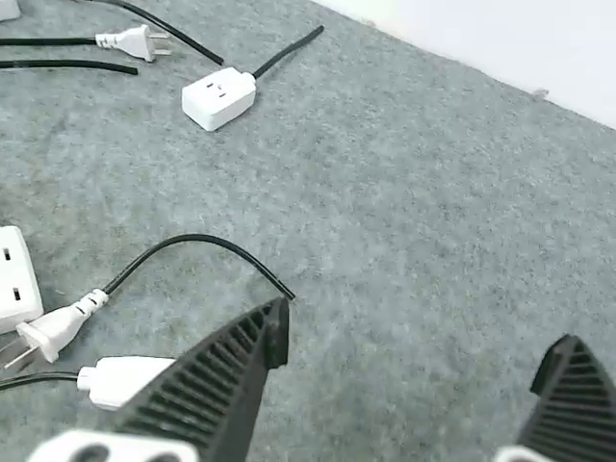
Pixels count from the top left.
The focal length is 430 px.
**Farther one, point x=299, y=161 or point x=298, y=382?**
Point x=299, y=161

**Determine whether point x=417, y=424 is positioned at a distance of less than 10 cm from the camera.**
No

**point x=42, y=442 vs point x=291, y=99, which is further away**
Point x=291, y=99

